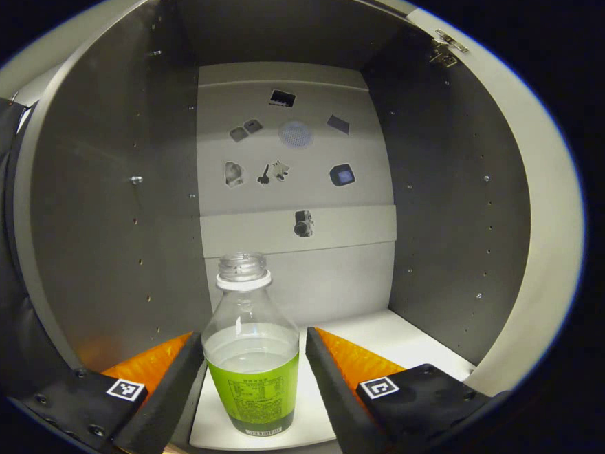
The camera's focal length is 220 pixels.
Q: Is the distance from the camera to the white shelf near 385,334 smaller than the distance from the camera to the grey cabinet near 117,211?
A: No
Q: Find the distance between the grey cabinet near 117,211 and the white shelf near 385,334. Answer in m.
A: I'd say 0.393 m.
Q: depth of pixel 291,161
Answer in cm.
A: Roughly 35.3 cm from the viewpoint.
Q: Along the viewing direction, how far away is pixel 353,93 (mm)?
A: Its depth is about 374 mm.
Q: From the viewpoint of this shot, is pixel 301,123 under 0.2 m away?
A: No
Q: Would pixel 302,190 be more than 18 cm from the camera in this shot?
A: Yes
